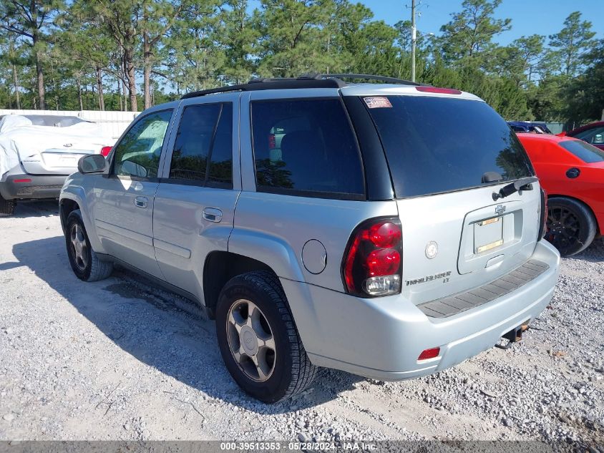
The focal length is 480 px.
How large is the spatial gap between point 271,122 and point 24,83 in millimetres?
55583

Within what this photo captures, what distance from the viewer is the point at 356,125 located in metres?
2.43

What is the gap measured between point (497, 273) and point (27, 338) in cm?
343

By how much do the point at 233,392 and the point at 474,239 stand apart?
1.72m

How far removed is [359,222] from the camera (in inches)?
88.3

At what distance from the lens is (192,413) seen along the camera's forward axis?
2827 millimetres

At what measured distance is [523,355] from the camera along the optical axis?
11.3ft

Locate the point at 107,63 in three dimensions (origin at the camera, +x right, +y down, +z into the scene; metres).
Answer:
(-12.76, -10.72, 31.82)

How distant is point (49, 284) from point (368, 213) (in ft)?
13.4

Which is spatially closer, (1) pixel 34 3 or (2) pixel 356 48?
(1) pixel 34 3

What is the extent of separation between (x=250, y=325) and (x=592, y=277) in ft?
13.5

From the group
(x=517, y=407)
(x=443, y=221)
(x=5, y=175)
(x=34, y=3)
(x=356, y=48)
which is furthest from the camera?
(x=356, y=48)

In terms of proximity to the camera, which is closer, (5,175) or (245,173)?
(245,173)

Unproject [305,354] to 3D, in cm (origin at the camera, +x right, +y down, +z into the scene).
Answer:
(2, 69, 263)

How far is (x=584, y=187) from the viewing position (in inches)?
223

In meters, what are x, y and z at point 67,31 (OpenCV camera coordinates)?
(-13.13, -10.95, 27.15)

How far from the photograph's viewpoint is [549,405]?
9.40ft

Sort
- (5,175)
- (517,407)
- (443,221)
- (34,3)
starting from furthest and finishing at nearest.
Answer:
(34,3)
(5,175)
(517,407)
(443,221)

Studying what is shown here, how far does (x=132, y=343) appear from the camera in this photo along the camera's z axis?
3677 mm

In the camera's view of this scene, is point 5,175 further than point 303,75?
Yes

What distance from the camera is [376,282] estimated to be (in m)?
2.25

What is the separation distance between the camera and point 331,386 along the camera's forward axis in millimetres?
3103

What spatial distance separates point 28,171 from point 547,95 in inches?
2607
